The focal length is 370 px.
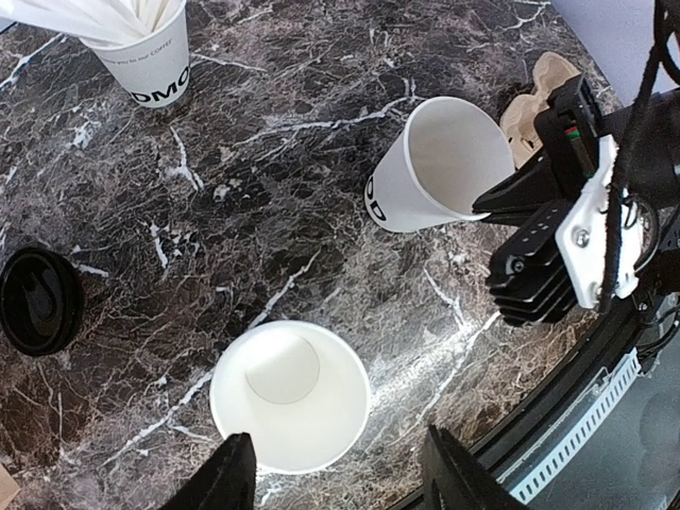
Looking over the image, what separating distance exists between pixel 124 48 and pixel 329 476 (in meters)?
0.377

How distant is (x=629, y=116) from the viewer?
0.420ft

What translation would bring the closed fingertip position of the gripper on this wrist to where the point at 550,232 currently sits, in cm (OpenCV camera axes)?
(7.6, -6.3, 2.2)

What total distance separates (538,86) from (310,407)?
1.315ft

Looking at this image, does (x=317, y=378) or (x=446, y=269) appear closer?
(x=317, y=378)

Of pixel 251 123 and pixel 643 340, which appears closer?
pixel 251 123

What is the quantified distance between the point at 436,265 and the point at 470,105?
0.486 feet

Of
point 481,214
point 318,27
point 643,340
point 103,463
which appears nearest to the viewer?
point 481,214

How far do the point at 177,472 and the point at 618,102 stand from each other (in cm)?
76.7

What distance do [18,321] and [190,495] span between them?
0.296 m

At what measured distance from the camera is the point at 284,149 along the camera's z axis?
0.316 meters

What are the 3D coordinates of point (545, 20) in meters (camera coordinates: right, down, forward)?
(0.338, -0.372, 0.422)

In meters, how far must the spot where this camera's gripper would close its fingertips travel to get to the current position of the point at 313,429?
0.142

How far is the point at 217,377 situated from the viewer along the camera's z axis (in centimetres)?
17.9

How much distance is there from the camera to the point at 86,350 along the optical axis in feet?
0.858

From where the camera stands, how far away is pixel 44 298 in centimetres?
24.0

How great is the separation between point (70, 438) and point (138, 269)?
0.579ft

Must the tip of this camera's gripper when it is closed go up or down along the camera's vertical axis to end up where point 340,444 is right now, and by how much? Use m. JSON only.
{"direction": "down", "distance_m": 0.052}

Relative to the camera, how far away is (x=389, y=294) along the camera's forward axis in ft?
1.035

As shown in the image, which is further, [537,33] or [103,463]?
[537,33]

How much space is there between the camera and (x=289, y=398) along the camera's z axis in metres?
0.284

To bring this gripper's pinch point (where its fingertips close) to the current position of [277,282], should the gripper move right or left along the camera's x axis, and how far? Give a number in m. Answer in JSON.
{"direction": "left", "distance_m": 0.046}

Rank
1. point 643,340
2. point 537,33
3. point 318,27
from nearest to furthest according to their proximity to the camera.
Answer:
point 318,27, point 643,340, point 537,33

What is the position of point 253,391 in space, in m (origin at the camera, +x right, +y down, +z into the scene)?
(-0.062, 0.108, 0.276)

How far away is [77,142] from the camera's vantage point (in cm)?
28.1

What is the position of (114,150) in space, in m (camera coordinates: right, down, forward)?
(-0.201, -0.098, 0.287)

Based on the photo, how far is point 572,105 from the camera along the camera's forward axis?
0.131 m
